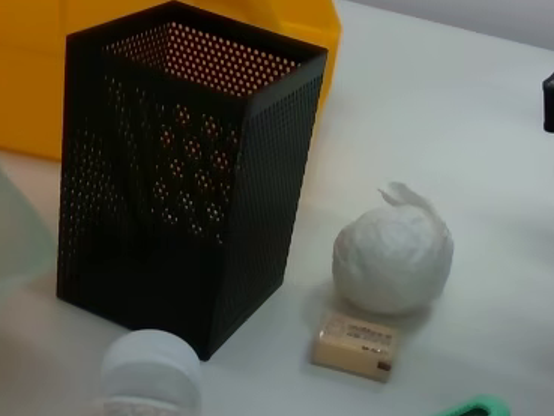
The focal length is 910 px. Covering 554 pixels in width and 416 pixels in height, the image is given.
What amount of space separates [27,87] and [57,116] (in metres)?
0.020

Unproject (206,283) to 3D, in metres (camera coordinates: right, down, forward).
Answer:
(-0.026, 0.028, 0.337)

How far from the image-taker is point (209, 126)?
0.310m

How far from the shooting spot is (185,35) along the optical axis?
382 mm

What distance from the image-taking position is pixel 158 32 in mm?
376

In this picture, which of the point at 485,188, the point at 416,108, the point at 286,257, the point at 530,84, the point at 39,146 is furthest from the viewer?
the point at 530,84

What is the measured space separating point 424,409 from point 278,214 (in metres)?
0.096

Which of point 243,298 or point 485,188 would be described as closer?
point 243,298

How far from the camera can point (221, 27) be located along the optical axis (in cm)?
37.4

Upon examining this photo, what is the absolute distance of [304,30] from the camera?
0.543 m

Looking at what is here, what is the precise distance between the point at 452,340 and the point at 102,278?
0.150 m

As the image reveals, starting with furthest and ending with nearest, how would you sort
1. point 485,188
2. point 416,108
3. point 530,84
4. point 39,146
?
1. point 530,84
2. point 416,108
3. point 485,188
4. point 39,146

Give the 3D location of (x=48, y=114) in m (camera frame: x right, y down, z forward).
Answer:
(-0.114, -0.047, 0.464)

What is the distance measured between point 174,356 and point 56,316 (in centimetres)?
10.1

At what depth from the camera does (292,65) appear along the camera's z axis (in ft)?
1.196

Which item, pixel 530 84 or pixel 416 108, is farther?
pixel 530 84

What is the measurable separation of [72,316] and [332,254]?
13.4 cm

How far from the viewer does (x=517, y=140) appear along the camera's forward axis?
609 millimetres

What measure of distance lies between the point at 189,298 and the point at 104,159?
0.060 m

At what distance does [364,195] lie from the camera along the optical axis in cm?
50.3

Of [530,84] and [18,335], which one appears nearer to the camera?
[18,335]

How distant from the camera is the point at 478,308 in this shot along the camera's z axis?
416mm

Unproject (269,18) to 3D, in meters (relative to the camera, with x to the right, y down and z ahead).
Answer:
(-0.003, -0.084, 0.410)
